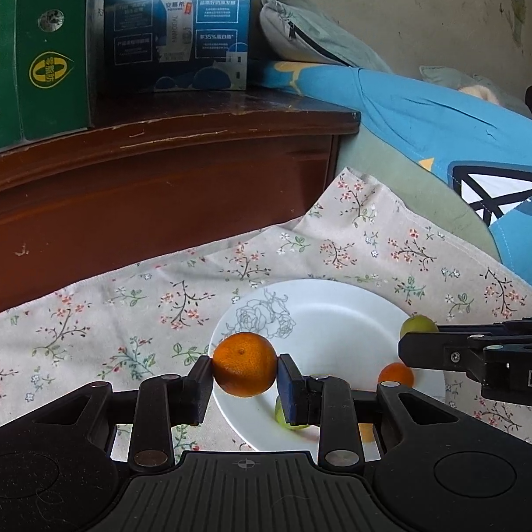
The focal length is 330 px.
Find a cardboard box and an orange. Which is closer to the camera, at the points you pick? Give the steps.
Cardboard box: pixel (177, 36), depth ≈ 38.4 cm
Orange: pixel (245, 361), depth ≈ 13.9 cm
Depths: 13.9 < 38.4
Closer to the camera: orange
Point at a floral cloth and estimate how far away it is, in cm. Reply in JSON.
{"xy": [131, 324], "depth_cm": 28.5}
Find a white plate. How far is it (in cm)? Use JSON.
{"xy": [335, 328], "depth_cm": 29.7}
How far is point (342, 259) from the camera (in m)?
0.383
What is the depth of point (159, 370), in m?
0.253
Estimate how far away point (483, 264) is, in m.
0.260
